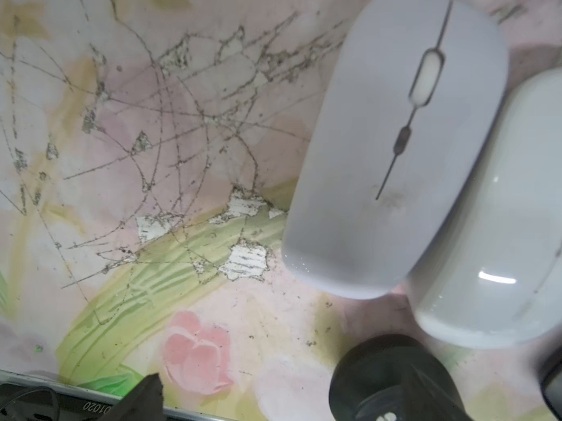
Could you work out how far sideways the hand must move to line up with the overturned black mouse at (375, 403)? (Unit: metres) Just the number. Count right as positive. 0.042
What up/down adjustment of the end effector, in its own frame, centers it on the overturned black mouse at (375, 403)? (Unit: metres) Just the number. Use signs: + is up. -0.032
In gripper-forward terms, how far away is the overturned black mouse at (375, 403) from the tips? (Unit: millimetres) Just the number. 17
